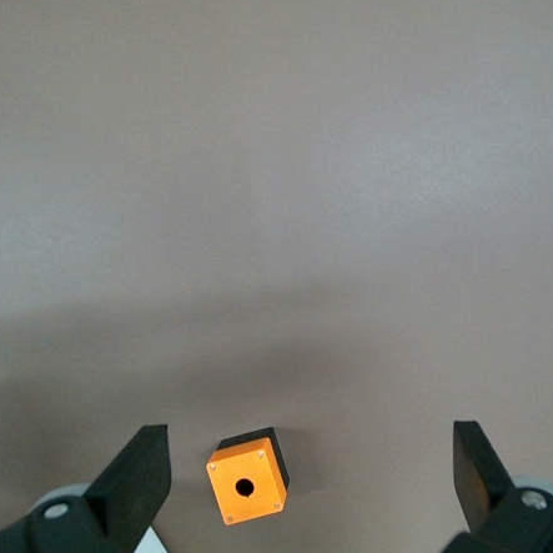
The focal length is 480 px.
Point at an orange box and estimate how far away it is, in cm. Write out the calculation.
Pixel: (247, 476)
Opposite edges: (237, 438), (258, 517)
Apparent size = √((258 - 237)² + (517 - 438)²) = 82 px
Actual size ≈ 9.4 cm
Distance from the camera = focal length × actual size / apparent size = 480 × 9.4 / 82 = 55.0 cm
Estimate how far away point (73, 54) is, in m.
0.577
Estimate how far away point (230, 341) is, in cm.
60.1
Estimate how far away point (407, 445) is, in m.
0.607
